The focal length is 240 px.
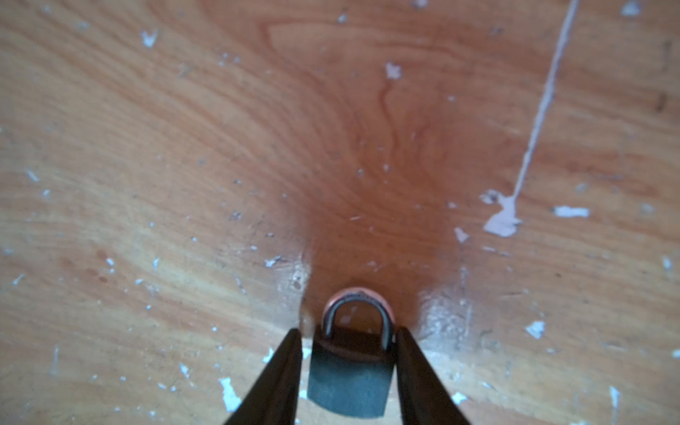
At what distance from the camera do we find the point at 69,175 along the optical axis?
9.3 centimetres

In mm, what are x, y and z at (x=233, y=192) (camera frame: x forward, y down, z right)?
(88, -4, -41)

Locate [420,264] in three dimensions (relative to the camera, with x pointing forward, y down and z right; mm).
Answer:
(87, 20, 27)

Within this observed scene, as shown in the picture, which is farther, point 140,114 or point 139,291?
point 139,291

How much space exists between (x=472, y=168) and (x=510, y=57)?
1.21 inches

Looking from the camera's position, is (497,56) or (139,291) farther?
(139,291)

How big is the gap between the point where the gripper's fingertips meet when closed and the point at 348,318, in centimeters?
0.8

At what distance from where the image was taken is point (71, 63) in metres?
0.082

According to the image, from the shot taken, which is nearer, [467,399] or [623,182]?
[623,182]

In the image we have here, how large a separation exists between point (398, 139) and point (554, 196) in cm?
5.3

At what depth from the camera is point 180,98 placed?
0.082 m

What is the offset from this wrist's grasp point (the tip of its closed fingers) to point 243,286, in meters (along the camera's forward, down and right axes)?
(0.004, -0.019, -0.042)

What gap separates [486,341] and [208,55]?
0.455ft

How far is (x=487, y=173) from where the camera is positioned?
78mm

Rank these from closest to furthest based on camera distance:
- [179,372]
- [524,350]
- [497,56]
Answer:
1. [497,56]
2. [524,350]
3. [179,372]

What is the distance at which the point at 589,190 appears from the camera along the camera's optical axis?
2.98 inches

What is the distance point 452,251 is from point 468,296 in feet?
0.060

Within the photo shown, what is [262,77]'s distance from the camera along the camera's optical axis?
0.253ft

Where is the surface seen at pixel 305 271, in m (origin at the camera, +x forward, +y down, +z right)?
(0.094, 0.025, -0.016)

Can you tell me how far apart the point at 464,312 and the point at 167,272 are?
0.122m

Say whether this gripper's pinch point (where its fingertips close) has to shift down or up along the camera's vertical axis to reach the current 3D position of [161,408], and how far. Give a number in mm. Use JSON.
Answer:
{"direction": "down", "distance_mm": 47}

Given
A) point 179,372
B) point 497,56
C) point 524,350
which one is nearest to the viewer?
point 497,56

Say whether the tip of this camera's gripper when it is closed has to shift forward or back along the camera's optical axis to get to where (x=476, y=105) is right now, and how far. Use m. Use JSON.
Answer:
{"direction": "back", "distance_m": 0.021}

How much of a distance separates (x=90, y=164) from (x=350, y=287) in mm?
109

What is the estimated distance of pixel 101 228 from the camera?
98mm

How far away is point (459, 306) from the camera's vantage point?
3.55 inches

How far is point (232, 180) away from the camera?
8.7 centimetres
